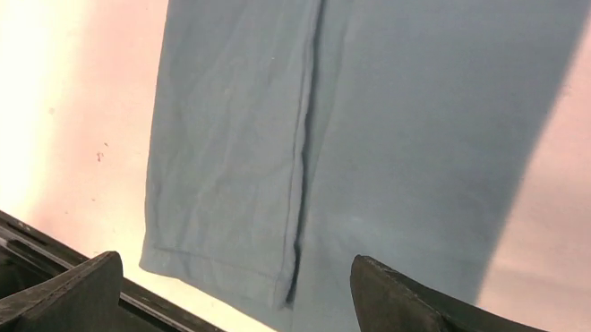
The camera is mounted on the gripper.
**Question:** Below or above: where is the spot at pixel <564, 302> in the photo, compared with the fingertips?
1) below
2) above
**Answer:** 1) below

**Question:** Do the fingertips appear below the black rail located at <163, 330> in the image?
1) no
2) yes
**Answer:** 1) no

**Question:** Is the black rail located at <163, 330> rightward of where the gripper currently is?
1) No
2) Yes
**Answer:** 1) No

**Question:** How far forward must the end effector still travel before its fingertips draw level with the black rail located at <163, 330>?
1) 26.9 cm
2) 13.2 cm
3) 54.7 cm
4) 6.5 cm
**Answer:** 4) 6.5 cm

